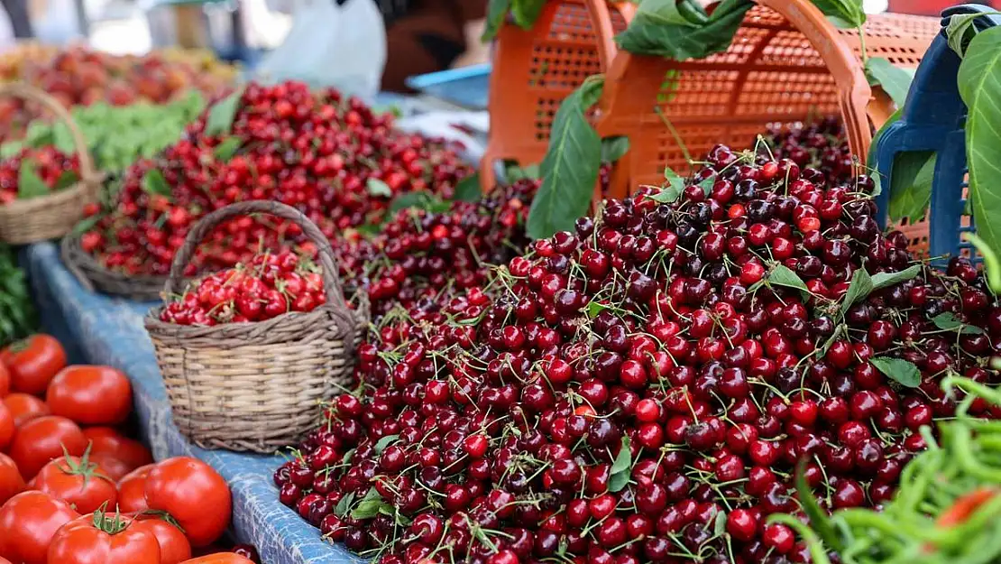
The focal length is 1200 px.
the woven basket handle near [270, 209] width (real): 0.141 meters
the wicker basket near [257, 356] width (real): 0.229 meters
